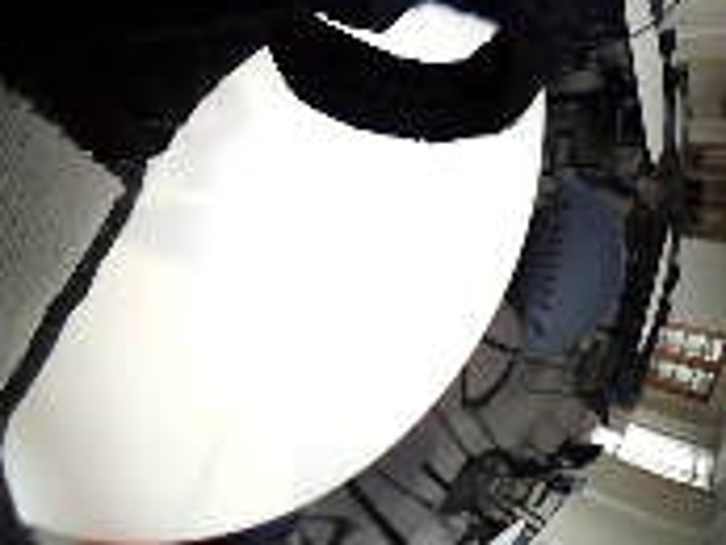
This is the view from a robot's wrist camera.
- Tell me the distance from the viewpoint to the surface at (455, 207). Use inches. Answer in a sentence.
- The distance between the camera and the surface at (455, 207) comes out to 14.9 inches.
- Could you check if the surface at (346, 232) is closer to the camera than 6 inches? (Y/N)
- N.
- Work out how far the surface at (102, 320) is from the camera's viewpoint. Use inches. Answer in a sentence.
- The surface at (102, 320) lies at roughly 8.5 inches from the camera.
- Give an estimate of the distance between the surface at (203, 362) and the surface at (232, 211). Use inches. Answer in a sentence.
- A string stretched from the surface at (203, 362) to the surface at (232, 211) would measure 5.6 inches.
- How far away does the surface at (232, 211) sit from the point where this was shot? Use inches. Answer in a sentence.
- The z-distance from the camera to the surface at (232, 211) is 10.2 inches.
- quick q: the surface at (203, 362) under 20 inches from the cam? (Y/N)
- Y.
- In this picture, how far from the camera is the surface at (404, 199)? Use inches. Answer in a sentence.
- The surface at (404, 199) lies at roughly 13.4 inches from the camera.
